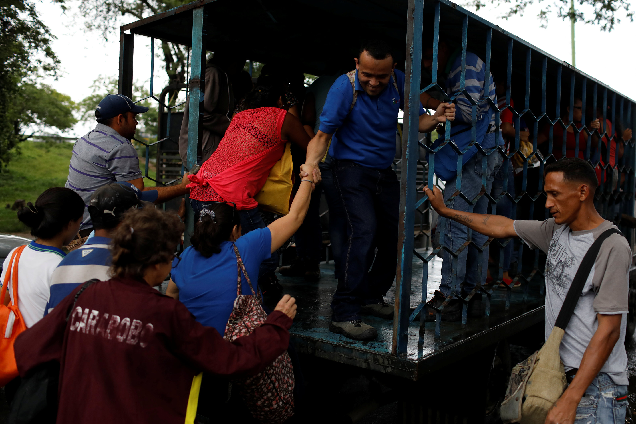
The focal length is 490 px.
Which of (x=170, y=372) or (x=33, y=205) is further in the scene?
(x=33, y=205)

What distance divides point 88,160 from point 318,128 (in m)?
1.47

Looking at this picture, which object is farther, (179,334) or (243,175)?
(243,175)

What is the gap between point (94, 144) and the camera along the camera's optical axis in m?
2.93

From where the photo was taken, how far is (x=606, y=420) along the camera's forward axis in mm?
1930

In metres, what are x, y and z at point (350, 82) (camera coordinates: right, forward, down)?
(0.18, 2.79, -0.74)

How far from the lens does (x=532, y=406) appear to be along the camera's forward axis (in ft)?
6.32

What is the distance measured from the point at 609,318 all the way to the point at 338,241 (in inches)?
62.3

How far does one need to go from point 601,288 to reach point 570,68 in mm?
2618

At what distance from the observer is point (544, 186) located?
228cm

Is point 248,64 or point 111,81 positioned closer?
point 248,64

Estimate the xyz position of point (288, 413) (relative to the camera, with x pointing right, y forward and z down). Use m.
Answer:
(-0.13, 2.19, 0.90)

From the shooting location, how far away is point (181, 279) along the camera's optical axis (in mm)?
2244

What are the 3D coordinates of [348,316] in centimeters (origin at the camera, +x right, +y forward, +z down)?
(17, 270, 57)

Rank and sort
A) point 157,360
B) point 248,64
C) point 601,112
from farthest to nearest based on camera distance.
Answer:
point 248,64 → point 601,112 → point 157,360

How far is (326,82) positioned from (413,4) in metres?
1.45

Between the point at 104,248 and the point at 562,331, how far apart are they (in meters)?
1.89

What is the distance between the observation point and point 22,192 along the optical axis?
63.9ft

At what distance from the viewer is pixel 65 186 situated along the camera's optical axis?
9.30 ft

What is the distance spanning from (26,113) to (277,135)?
70.2ft

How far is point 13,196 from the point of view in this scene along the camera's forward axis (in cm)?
1897

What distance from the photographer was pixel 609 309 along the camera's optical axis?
6.20ft

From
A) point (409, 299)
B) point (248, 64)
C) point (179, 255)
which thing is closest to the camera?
point (409, 299)
